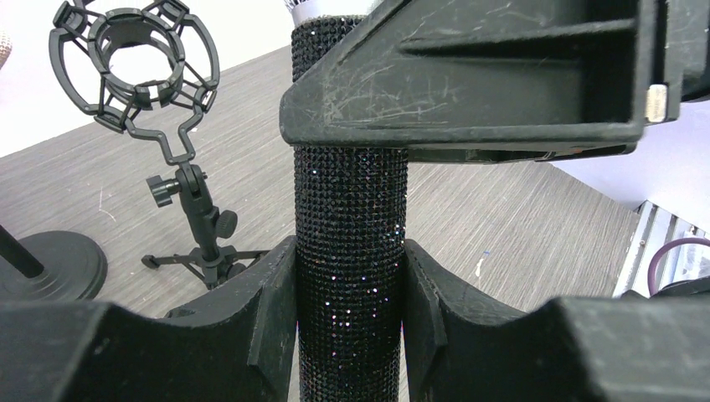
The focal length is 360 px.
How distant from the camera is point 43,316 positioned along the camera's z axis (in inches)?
1.31

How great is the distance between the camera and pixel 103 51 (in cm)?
21.4

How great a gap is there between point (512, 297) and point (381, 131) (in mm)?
415

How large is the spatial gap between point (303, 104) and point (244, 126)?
50.3 cm

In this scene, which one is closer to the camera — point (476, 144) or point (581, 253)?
point (476, 144)

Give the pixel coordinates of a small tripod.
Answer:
(134,50)

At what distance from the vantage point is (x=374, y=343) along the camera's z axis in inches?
4.72

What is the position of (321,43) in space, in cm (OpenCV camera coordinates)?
(-1.0, -4.7, 10.5)

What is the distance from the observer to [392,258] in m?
0.119

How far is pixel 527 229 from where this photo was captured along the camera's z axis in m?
0.516

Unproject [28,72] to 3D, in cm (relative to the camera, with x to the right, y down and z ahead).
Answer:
(-42.7, -17.1, 46.8)

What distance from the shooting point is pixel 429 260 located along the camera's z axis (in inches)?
4.57

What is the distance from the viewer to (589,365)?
0.110 ft

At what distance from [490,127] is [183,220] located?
1.422 feet

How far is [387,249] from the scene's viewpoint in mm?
117

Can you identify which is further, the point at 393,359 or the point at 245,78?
the point at 245,78

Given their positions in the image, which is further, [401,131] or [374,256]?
[374,256]

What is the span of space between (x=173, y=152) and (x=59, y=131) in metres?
0.164
